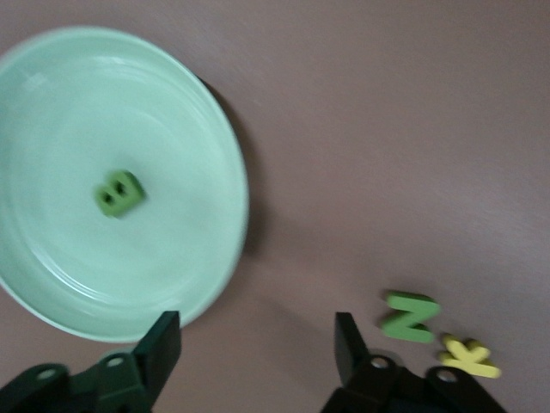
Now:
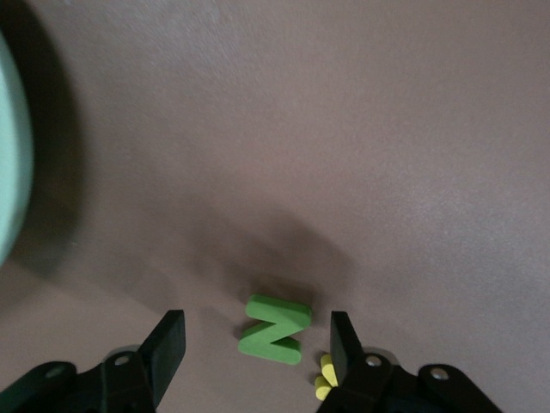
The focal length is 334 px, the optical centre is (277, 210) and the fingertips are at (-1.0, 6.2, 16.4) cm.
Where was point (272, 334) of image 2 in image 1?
[408, 320]
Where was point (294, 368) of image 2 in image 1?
[425, 346]
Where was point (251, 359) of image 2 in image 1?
[393, 340]
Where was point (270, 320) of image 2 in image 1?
[407, 309]
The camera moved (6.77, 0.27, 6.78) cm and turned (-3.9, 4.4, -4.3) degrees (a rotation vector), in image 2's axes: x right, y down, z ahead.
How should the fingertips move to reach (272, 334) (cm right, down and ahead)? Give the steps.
Same point in image 1: (408, 320)
Lens distortion: small
Corrected for the turn = (408, 320) rotated by (3.9, -4.4, 4.3) degrees = (370, 301)
Shift in x = 370 − 272 = 98 px
Pixels from centre = 370 − 277 = 93 px
Depth = (focal length × move right − pixels from centre × move ahead) / shift = (334 × 6.77 − 93 × 6.78) / 98 = (2261.18 − 630.54) / 98 = 1630.64 / 98 = 16.6 cm
Right of the camera = (x − centre x) × depth / focal length = (272 − 277) × 16.6 / 334 = -0.2 cm
Down from the camera = (y − centre y) × depth / focal length = (334 − 210) × 16.6 / 334 = 6.2 cm
From the fingertips = (right, down, depth) − fingertips = (-0.2, 6.2, 16.6) − (-1.0, 6.2, 16.4) = (0.8, 0.0, 0.2) cm
Between the fingers? yes
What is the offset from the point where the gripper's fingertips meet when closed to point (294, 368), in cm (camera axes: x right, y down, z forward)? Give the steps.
Same point in image 1: (425, 346)
Lens distortion: small
Corrected for the turn = (425, 346) rotated by (3.9, -4.4, 4.3) degrees = (383, 326)
Shift in x = 383 − 294 = 89 px
Pixels from centre = 383 − 277 = 106 px
Depth = (focal length × move right − pixels from centre × move ahead) / shift = (334 × 6.77 − 106 × 6.78) / 89 = (2261.18 − 718.68) / 89 = 1542.5 / 89 = 17.3 cm
Right of the camera = (x − centre x) × depth / focal length = (294 − 277) × 17.3 / 334 = 0.9 cm
Down from the camera = (y − centre y) × depth / focal length = (368 − 210) × 17.3 / 334 = 8.2 cm
From the fingertips = (right, down, depth) − fingertips = (0.9, 8.2, 17.3) − (-1.0, 6.2, 16.4) = (1.9, 2.0, 0.9) cm
Between the fingers? no
